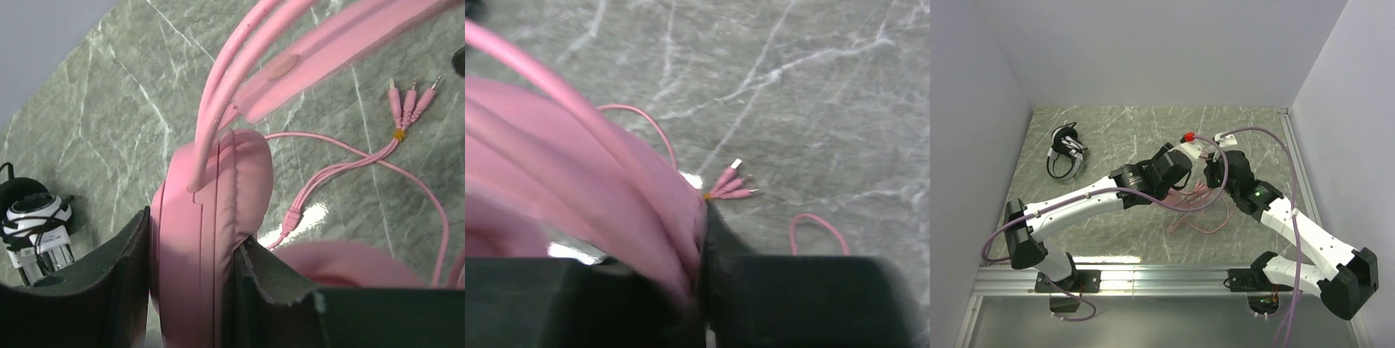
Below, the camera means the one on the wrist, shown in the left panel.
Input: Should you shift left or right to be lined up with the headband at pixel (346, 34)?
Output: Right.
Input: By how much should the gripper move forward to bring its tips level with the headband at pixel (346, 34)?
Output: Approximately 11 millimeters.
